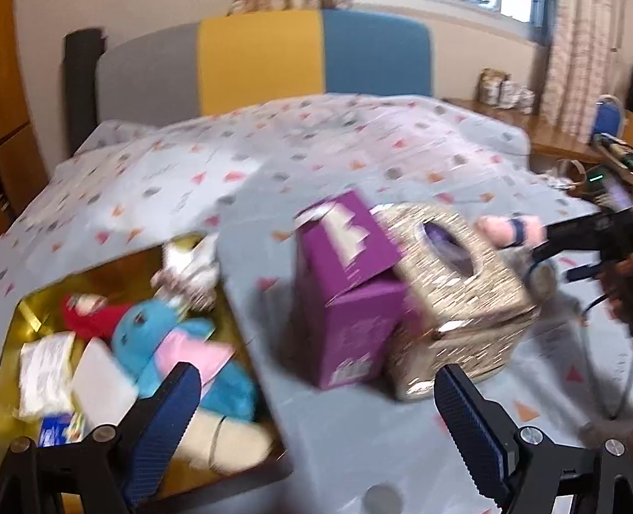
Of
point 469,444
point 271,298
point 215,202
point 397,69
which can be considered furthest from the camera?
point 397,69

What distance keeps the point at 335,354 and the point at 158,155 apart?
567 mm

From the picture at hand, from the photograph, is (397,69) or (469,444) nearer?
(469,444)

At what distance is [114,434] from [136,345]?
198mm

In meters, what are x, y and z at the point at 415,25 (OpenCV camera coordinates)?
(0.333, -0.794, 0.878)

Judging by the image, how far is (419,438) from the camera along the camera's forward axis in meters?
0.235

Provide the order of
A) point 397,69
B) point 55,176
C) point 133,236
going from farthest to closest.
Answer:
point 397,69 → point 55,176 → point 133,236

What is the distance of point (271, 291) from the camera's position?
0.371 meters

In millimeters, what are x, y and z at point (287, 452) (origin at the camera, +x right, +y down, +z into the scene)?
(-19, 123, 180)

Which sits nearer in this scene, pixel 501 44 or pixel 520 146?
pixel 520 146

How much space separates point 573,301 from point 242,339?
1.435 ft

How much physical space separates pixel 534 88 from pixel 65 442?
1966 millimetres

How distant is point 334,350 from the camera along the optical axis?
235mm

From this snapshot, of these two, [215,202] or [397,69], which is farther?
[397,69]

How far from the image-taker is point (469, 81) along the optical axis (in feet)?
3.998

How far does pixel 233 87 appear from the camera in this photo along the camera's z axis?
2.907 feet

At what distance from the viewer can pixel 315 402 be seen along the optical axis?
0.867 feet

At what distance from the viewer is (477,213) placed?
20.10 inches

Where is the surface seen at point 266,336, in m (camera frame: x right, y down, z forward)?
(-0.050, 0.079, 0.321)

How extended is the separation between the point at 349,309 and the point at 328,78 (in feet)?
2.988

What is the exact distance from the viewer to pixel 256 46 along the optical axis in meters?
0.843

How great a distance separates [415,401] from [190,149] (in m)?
0.616

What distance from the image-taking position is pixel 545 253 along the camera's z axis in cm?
33.8
